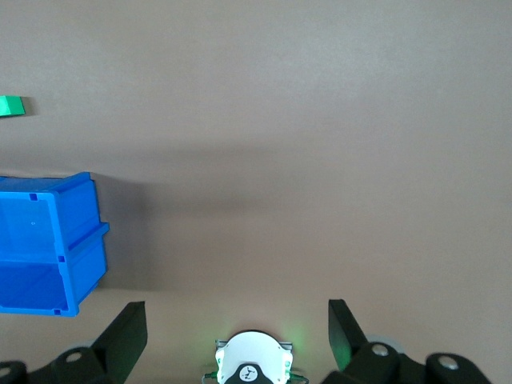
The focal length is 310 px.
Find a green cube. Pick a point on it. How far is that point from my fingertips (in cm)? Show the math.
Where the fingertips would meet: pixel (237, 306), depth: about 16.4 cm
Green cube: pixel (12, 105), depth: about 59.3 cm
Ahead = object depth - fingertip depth = 59.3 - 16.4 = 42.9 cm
Right of the fingertips: about -46.4 cm
Down from the fingertips: about -23.0 cm
Distance = sqrt(ahead^2 + right^2 + down^2) = sqrt(42.9^2 + (-46.4)^2 + (-23.0)^2) = 67.2 cm
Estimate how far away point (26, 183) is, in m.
0.605
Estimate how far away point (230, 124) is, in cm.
60.0
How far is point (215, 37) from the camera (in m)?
0.553
